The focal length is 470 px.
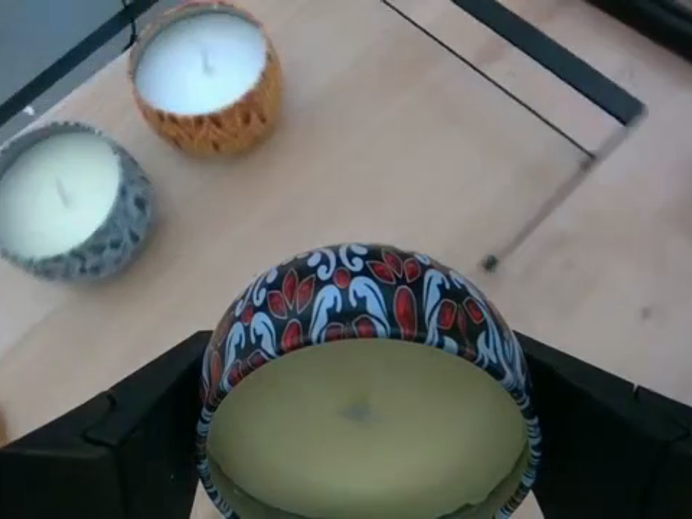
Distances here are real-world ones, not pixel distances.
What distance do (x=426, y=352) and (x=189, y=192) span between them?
5.99 inches

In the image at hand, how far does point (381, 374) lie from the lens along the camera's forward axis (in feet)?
0.28

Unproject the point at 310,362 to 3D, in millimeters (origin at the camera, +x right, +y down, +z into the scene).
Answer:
(-6, 18, 83)

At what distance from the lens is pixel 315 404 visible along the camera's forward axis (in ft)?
0.29

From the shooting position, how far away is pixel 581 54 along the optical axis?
0.40 m

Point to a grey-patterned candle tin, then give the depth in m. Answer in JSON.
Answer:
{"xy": [65, 202], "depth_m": 0.170}

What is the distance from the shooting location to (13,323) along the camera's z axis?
7.26 inches

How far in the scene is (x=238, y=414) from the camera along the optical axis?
0.09m

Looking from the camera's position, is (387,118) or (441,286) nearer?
(441,286)

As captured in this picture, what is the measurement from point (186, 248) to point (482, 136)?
0.14 metres

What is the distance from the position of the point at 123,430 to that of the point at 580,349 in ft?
1.07

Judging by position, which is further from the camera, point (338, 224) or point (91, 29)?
point (91, 29)

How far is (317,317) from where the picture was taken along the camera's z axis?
0.234 ft

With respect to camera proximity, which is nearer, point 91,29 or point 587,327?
point 587,327

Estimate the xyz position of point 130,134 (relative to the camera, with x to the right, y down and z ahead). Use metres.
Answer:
(-0.101, -0.058, 0.210)

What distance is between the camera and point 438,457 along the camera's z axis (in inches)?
3.72

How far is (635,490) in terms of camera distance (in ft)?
0.22

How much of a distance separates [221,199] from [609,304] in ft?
0.90
